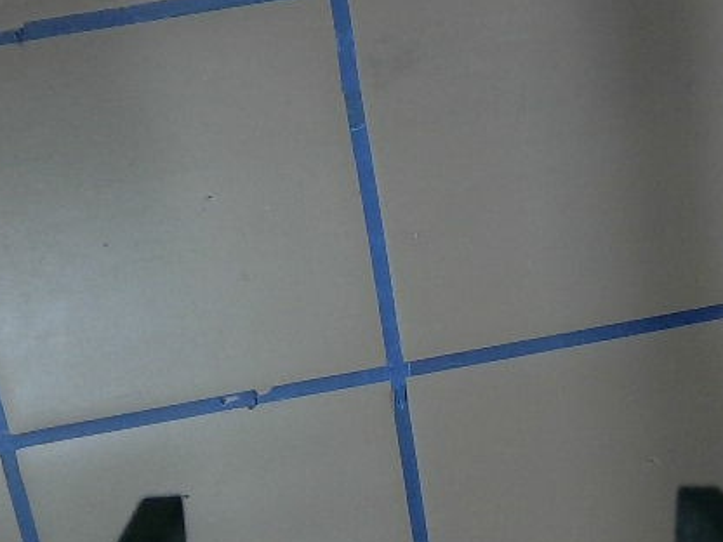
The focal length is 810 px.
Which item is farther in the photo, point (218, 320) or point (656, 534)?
point (656, 534)

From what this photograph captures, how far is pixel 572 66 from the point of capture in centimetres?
47.2

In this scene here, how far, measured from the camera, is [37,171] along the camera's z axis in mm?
462

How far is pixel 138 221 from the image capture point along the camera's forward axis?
0.475 m

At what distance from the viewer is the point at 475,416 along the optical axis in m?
0.528

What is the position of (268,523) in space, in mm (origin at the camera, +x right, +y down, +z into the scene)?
(-60, 164, 536)

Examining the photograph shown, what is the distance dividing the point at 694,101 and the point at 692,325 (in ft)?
0.474

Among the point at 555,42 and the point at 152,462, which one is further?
the point at 152,462

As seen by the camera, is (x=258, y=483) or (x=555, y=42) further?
(x=258, y=483)

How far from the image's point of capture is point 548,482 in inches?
21.50

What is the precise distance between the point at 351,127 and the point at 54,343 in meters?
0.221

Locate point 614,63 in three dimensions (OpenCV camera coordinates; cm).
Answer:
(15.0, -12.4, 47.3)

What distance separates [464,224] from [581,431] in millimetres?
163

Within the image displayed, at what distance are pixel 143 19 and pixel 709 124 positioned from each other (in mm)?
342

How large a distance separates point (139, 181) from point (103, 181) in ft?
0.068

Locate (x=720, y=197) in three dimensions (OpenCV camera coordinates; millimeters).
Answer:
(224, -46, 502)

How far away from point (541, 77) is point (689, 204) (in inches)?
4.94

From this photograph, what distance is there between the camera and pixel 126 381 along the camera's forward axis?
50.1cm

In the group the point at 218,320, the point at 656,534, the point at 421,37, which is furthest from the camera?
the point at 656,534

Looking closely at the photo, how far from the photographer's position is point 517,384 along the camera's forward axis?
1.720ft

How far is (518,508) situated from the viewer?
549 mm

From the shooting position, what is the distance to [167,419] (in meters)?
0.509

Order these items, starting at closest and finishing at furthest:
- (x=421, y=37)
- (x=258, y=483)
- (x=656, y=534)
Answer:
(x=421, y=37), (x=258, y=483), (x=656, y=534)
